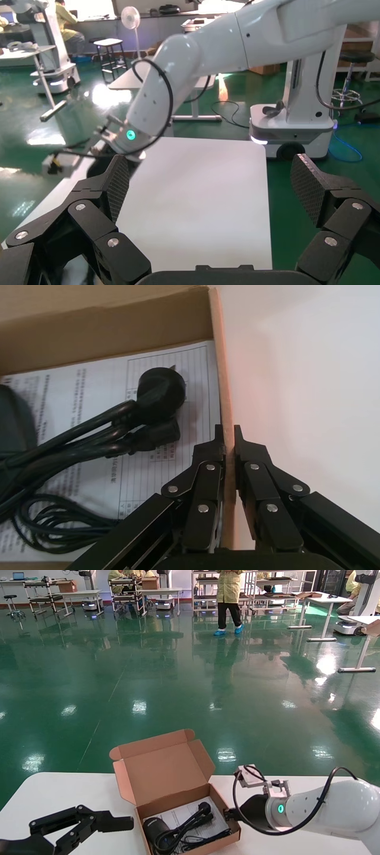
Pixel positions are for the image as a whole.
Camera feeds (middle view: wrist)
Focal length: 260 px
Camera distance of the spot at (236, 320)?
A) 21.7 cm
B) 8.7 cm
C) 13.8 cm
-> A
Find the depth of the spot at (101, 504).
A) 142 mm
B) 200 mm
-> B
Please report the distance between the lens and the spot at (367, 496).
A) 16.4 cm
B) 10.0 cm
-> A
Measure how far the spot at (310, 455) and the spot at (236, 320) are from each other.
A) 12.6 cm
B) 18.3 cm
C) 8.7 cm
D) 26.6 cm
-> A
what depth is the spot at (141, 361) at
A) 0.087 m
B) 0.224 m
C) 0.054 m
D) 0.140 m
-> B
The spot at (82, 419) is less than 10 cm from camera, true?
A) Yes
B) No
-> B
